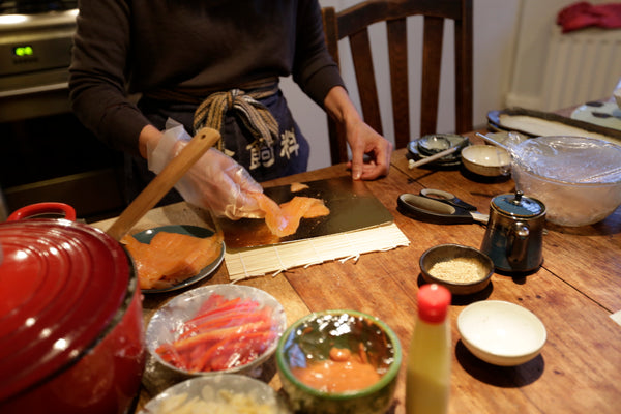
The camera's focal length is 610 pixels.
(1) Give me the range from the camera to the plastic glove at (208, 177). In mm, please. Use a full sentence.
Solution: Relative to the camera, the plastic glove at (208, 177) sits at a depth of 886 mm.
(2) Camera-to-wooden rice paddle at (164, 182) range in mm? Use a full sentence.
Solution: The distance between the lens and the wooden rice paddle at (164, 182) is 669 mm.
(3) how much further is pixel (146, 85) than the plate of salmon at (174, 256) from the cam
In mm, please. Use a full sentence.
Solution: The depth of pixel (146, 85) exceeds that of the plate of salmon at (174, 256) by 324 mm.
